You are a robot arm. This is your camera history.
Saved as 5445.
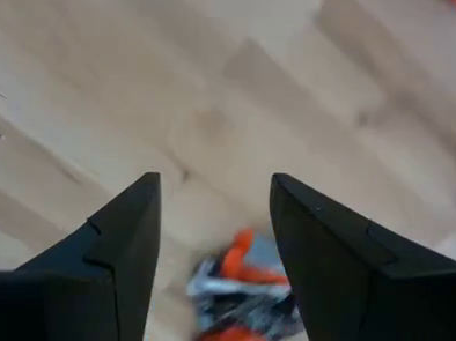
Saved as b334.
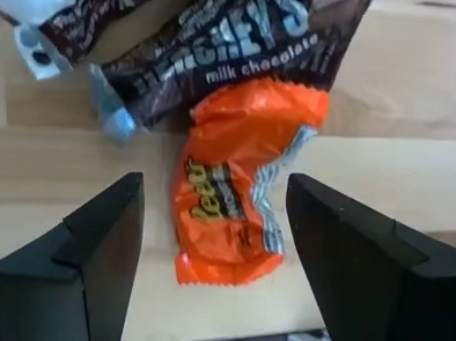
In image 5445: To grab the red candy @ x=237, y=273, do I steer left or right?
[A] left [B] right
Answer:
[B] right
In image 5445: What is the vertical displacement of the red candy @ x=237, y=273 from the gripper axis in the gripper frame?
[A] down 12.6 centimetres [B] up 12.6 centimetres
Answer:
[A] down 12.6 centimetres
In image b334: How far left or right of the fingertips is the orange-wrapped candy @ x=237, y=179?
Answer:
Right 0.4 centimetres.
